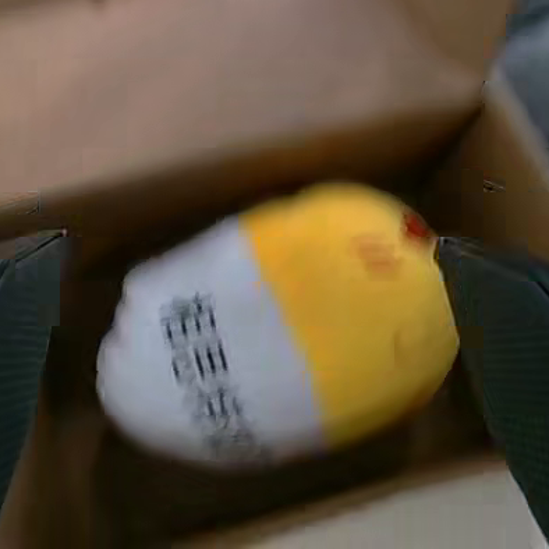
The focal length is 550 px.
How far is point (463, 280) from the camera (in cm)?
9.0
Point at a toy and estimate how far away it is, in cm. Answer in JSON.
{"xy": [329, 312], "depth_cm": 13.4}
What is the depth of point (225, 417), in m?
0.13
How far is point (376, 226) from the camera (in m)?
0.14
